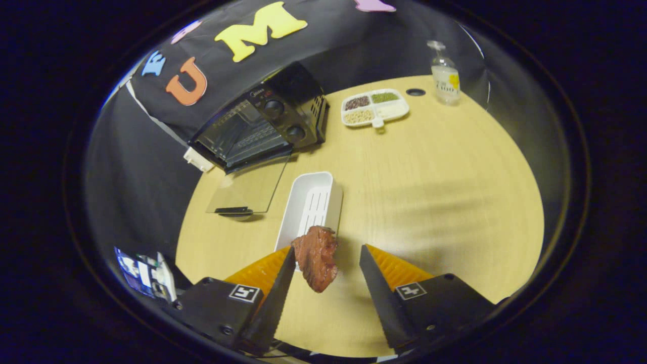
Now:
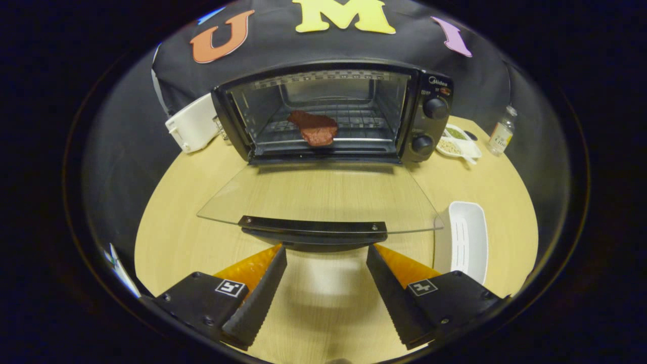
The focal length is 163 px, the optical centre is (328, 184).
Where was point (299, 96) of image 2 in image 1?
[252, 116]
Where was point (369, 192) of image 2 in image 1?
[276, 177]
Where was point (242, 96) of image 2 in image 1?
[205, 138]
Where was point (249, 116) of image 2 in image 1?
[217, 147]
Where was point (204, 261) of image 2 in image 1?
[209, 231]
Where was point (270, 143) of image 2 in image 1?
[233, 158]
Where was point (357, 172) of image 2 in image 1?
[275, 164]
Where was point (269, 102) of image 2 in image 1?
[230, 131]
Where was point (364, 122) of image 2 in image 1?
hidden
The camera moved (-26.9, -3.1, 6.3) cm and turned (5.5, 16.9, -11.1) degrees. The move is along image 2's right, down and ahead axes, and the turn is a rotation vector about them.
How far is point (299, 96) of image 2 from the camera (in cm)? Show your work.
In image 1: (252, 116)
Lens distortion: too large to triangulate
Estimated depth ≈ 35.2 cm
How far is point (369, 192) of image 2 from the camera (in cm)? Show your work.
In image 1: (276, 177)
Lens distortion: small
With the camera's turn undone = (276, 177) rotated by (-5.5, -16.9, 11.1) degrees = (217, 176)
Parallax in x = 217 − 369 = -152 px
Pixels from centre = 217 − 328 = -111 px
Depth = (focal length × move right − pixels from centre × move ahead) / parallax = (163 × (-26.9) − (-111) × 6.3) / (-152) = (-4384.7 − (-699.3)) / (-152) = -3685.4 / (-152) = 24.2 cm
